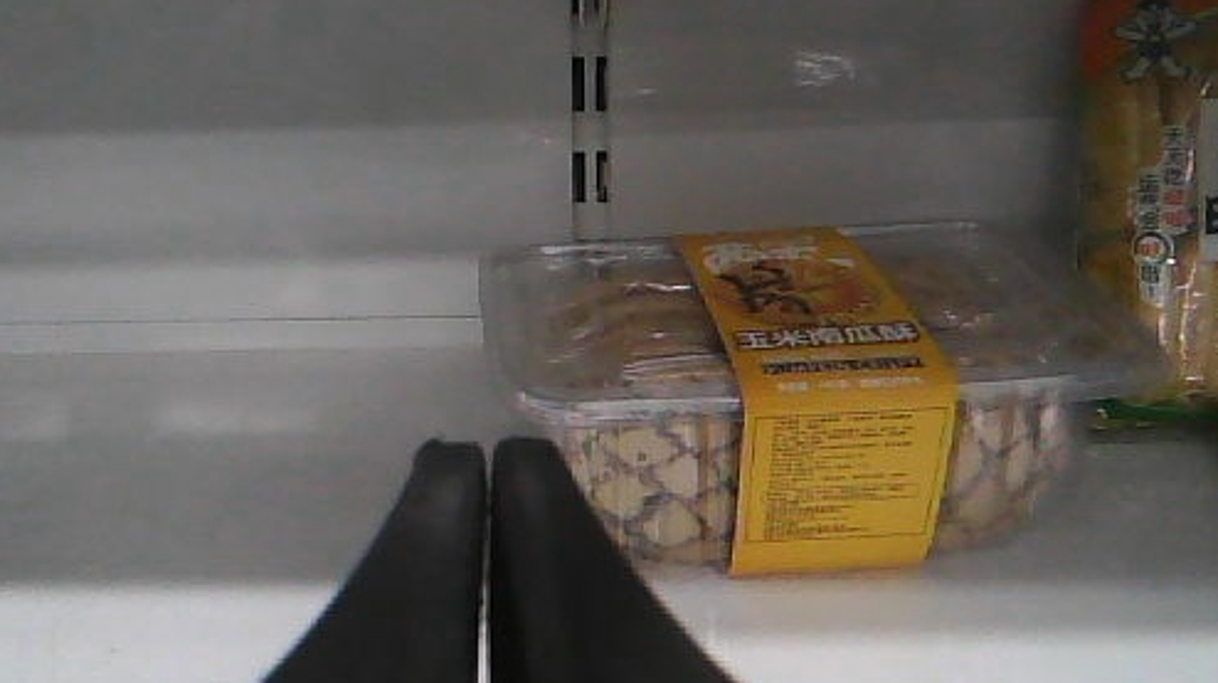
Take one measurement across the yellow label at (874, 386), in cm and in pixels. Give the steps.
Real span ≈ 7.2 cm
Opposite edges: (746, 408), (953, 374)
Span in pixels = √((953 − 746)² + (408 − 374)²) = 210 px
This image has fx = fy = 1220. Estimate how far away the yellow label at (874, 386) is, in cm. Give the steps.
Distance from the camera = focal length × real span ÷ span in pixels = 1220 × 7.2 ÷ 210 = 41.8 cm
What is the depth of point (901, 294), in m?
0.484
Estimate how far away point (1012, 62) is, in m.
0.581
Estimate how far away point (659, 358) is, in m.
0.449
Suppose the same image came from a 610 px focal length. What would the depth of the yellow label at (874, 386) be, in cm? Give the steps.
Distance from the camera = focal length × real span ÷ span in pixels = 610 × 7.2 ÷ 210 = 20.9 cm
